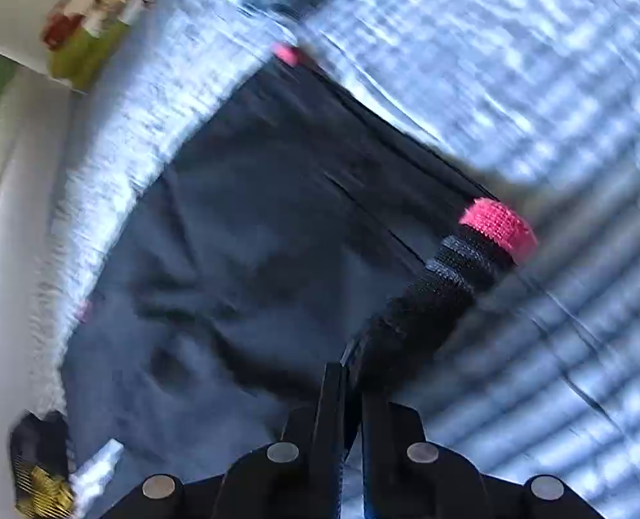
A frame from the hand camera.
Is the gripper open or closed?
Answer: Mostly closed, pinching dark fabric.
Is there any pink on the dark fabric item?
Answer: Yes, at its ends.
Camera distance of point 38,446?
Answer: Around 513 millimeters.
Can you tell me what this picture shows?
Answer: A black robotic gripper is holding part of a dark fabric item with pink-tipped ends, which is spread over a light blue-and-white textured cloth.
